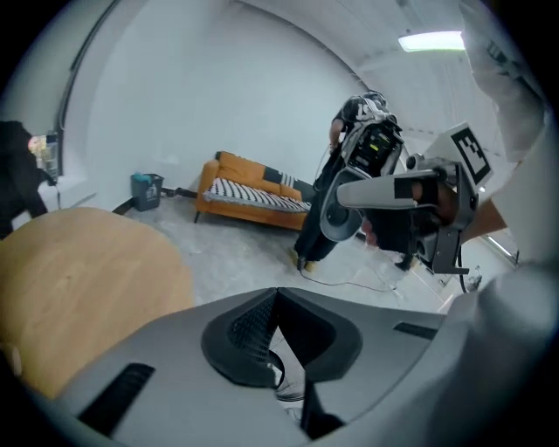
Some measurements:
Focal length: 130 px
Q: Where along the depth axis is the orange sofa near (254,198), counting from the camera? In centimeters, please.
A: 108.6 cm.
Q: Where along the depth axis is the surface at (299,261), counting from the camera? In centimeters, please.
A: 107.2 cm.
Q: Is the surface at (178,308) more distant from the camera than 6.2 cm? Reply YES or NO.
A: YES.
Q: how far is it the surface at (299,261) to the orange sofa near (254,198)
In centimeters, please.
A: 65.0 cm.
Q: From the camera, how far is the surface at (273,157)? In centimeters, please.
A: 159.3 cm.
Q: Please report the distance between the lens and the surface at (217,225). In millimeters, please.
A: 1154 mm.
